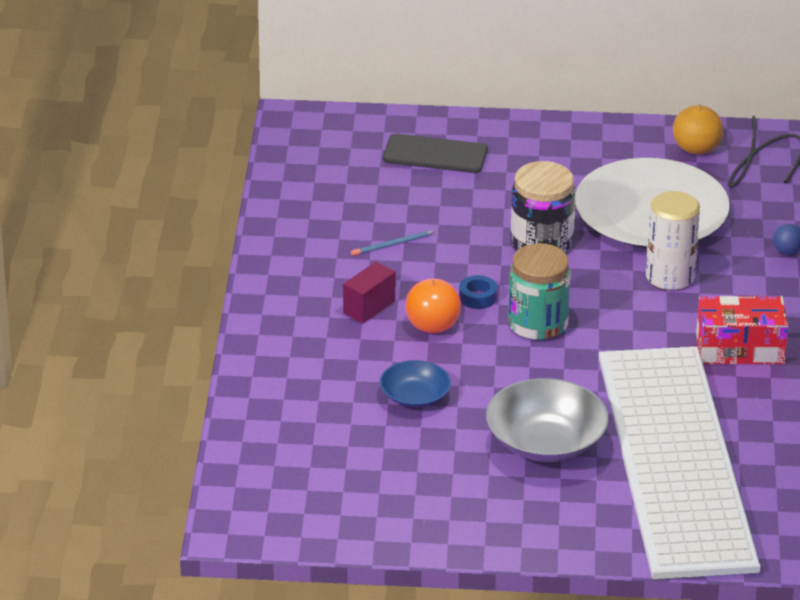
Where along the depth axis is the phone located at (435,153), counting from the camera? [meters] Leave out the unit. 4.64
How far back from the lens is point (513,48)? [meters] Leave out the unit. 4.82
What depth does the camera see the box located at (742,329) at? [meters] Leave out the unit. 4.23
